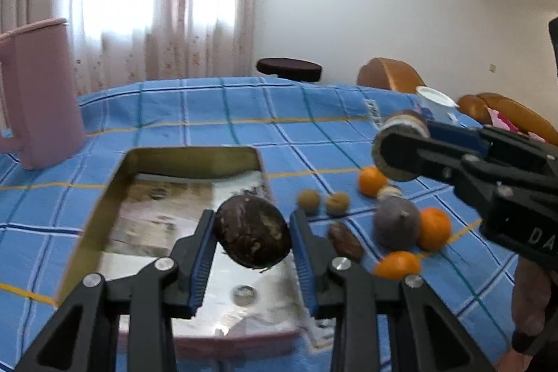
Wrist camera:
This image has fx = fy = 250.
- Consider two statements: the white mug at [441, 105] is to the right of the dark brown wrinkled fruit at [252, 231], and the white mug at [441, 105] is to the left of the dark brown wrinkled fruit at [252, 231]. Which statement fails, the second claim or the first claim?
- the second claim
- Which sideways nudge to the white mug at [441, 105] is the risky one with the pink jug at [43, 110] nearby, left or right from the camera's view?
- left
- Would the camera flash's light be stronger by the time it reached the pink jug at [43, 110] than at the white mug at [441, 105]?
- yes
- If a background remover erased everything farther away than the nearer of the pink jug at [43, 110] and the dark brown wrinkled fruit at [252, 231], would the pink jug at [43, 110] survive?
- no
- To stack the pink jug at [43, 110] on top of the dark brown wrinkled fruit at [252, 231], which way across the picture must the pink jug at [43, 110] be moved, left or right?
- right
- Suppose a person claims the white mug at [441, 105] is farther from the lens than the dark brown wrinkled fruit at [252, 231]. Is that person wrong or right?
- right
